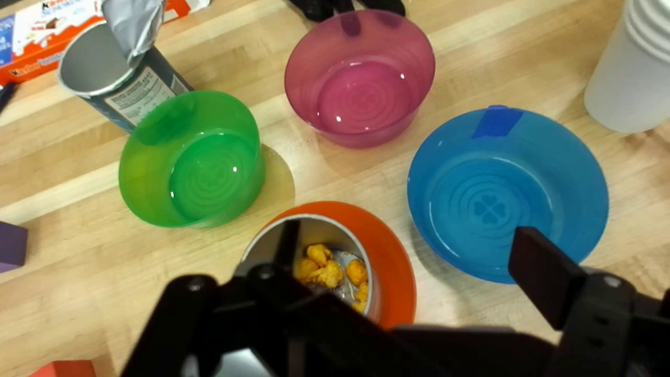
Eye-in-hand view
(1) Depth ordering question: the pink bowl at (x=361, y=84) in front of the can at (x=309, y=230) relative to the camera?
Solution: no
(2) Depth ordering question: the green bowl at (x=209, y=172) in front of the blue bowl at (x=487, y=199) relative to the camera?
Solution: no
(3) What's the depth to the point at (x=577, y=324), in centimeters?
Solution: 8.7 centimeters, roughly.
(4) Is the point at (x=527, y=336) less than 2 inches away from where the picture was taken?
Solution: no
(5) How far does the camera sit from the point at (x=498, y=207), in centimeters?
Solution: Somewhere near 28.5 centimeters.
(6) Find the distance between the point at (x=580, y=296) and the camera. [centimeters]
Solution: It's 9.9 centimeters away.
